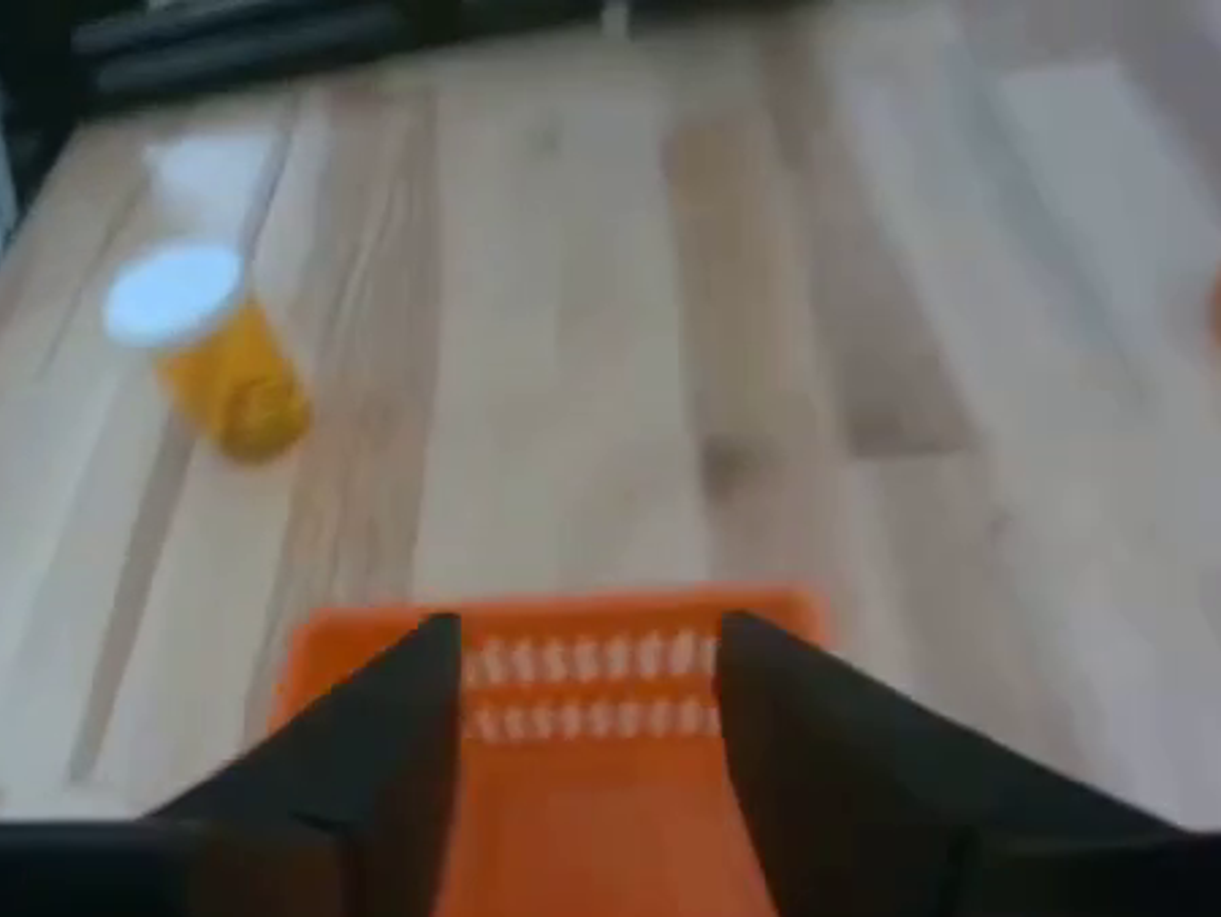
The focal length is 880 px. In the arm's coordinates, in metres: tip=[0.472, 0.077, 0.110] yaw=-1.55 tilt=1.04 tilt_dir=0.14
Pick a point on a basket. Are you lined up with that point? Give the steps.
Basket: at (603, 883)
Spot straight below the gripper: (658, 889)
Error right in the image ~ -0.012 m
Error up in the image ~ 0.001 m
Image right, in the arm's axes = (cos(yaw), sin(yaw)) = (cos(-1.55), sin(-1.55)) = (0.021, -1.000)
Image up, in the arm's axes = (-sin(yaw), cos(yaw)) = (1.000, 0.021)
Move = error right * image right + error up * image up = -0.012 * (0.021, -1.000) + 0.001 * (1.000, 0.021) = (0.001, 0.012) m
Target = tip + move = (0.472, 0.077) + (0.001, 0.012) = (0.473, 0.089) m
Distance to move = sqrt(0.001**2 + 0.012**2) = 0.012 m
Lined up (within 0.02 m)? 0.012 < 0.02, so yes
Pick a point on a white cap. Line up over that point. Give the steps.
White cap: at (175, 294)
Spot straight below the gripper: (658, 889)
Error right in the image ~ -0.125 m
Error up in the image ~ 0.160 m
Image right, in the arm's axes = (cos(yaw), sin(yaw)) = (cos(-1.55), sin(-1.55)) = (0.021, -1.000)
Image up, in the arm's axes = (-sin(yaw), cos(yaw)) = (1.000, 0.021)
Move = error right * image right + error up * image up = -0.125 * (0.021, -1.000) + 0.160 * (1.000, 0.021) = (0.157, 0.128) m
Target = tip + move = (0.472, 0.077) + (0.157, 0.128) = (0.629, 0.205) m
Distance to move = sqrt(0.157**2 + 0.128**2) = 0.203 m
Lined up already (within 0.02 m)? 0.203 >= 0.02, so no
